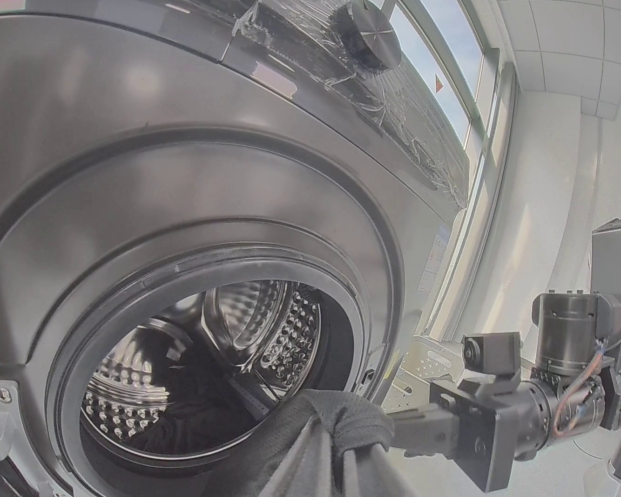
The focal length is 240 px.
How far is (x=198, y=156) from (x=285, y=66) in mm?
71

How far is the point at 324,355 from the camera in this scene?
0.319m

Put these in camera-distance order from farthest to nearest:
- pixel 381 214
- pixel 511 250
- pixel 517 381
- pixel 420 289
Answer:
pixel 511 250, pixel 420 289, pixel 381 214, pixel 517 381

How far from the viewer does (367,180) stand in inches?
7.74

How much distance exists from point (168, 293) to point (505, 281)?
245.9 cm

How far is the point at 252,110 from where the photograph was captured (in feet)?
0.413

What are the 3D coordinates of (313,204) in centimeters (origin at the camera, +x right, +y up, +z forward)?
(0.2, 3.2, 17.8)

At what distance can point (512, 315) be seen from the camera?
1.689 metres

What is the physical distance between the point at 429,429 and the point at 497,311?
7.737 ft

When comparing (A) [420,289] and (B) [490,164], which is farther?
(B) [490,164]

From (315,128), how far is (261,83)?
4.5 cm

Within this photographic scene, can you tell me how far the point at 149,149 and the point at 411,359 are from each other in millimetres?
1099

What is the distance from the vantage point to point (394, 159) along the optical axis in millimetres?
207

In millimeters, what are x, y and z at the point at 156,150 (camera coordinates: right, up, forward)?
(-74, 49, 105)

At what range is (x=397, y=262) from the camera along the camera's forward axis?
0.872ft

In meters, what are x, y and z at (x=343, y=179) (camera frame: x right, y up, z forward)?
(0.025, 0.053, 0.183)

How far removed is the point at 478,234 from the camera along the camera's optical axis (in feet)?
5.874

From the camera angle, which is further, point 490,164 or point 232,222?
point 490,164

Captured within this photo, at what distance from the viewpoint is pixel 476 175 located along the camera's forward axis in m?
1.758

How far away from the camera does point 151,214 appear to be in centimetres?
11.4

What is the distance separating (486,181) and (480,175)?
9.7cm

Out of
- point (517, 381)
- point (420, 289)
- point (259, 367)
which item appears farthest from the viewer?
point (259, 367)

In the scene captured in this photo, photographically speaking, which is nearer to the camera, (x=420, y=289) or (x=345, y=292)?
(x=345, y=292)
